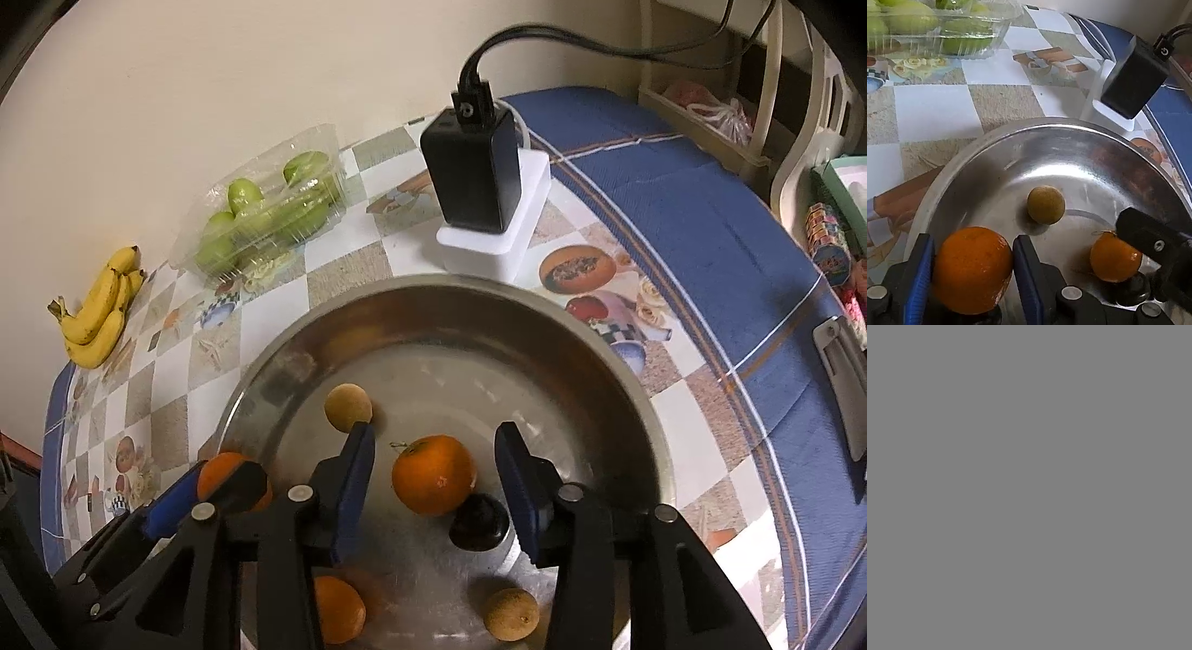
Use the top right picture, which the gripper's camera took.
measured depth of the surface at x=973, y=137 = 8.1 inches
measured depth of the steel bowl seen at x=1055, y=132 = 7.8 inches
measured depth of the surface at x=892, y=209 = 5.9 inches
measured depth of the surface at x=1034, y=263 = 3.6 inches
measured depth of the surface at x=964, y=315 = 4.7 inches
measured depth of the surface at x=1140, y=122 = 12.3 inches
